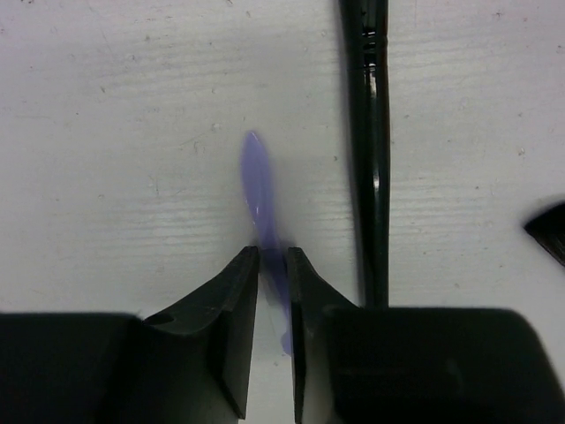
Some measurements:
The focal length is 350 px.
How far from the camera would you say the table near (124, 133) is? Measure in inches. Approximately 5.1 in
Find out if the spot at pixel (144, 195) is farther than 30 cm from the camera No
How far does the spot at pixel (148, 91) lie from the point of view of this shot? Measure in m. Approximately 0.125 m
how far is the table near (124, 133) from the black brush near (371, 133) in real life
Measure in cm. Approximately 9.2 cm
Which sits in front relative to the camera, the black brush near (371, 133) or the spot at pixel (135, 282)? The black brush near (371, 133)
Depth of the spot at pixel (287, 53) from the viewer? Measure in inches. Approximately 4.8 in
